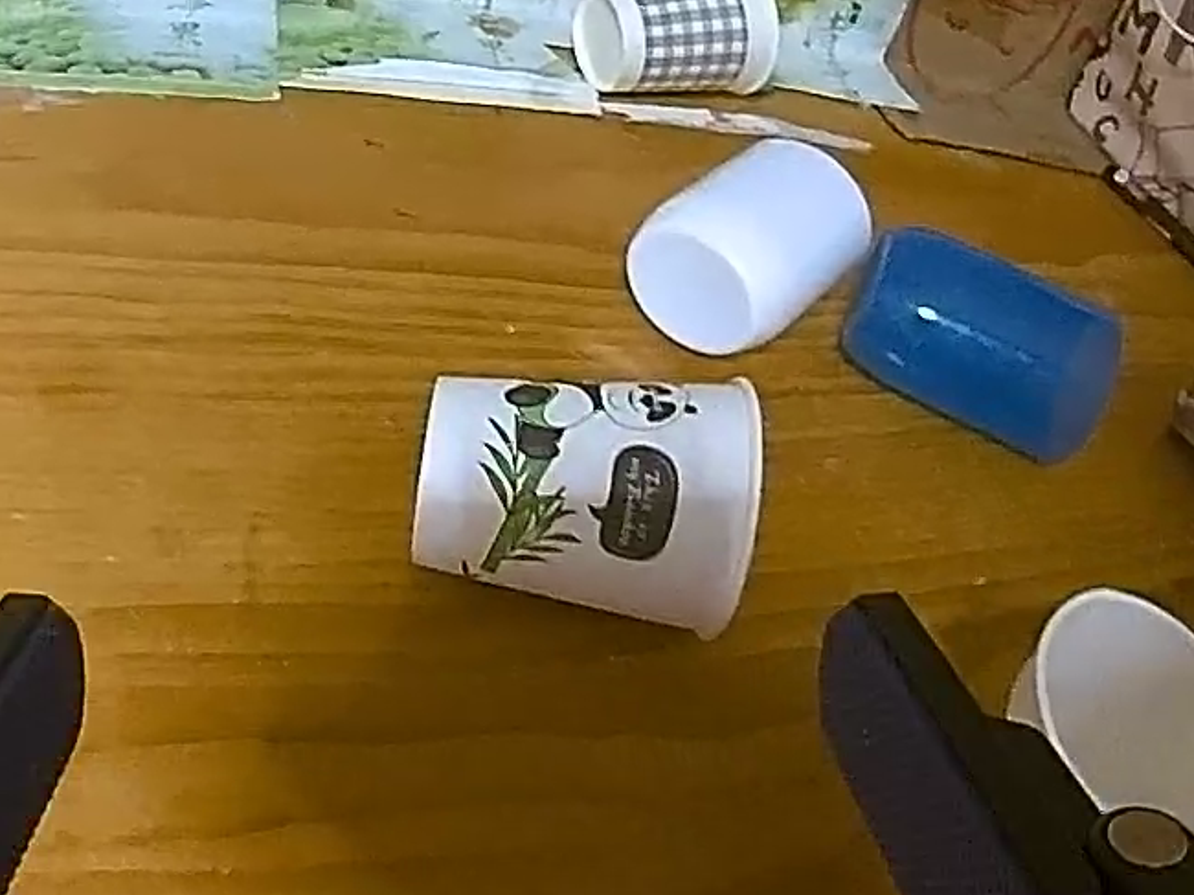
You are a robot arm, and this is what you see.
**Question:** the depth at the plain white cup at (1147, 719)?
**Answer:** Approximately 8.7 in

**Question:** Actual length of the white printed paper cup at (596, 495), please.
**Answer:** Approximately 3.3 in

**Question:** Can you estimate how wide the white printed paper cup at (596, 495) actually is?
**Answer:** Approximately 2.2 in

**Question:** I'd like to know the distance between the white printed paper cup at (596, 495) and the plain white cup at (1147, 719).
**Answer:** Approximately 6.0 in

**Question:** How far is the white printed paper cup at (596, 495) from me, looking through this camera?
**Answer:** Approximately 10.7 in

